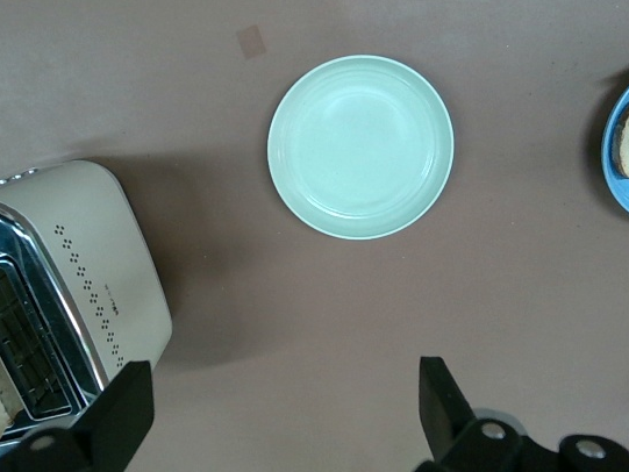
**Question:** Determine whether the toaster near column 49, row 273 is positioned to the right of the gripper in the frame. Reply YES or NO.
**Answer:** NO

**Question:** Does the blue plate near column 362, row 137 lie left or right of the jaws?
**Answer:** Right

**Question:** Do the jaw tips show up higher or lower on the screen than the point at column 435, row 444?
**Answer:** Higher

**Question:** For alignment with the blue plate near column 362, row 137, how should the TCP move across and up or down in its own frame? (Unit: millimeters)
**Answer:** 58mm to the right / 99mm up

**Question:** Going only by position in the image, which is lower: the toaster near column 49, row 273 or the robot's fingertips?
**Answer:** The robot's fingertips

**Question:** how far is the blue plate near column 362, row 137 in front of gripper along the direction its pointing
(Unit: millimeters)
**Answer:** 343mm

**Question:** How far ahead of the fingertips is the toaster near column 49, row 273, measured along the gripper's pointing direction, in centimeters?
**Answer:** 18cm

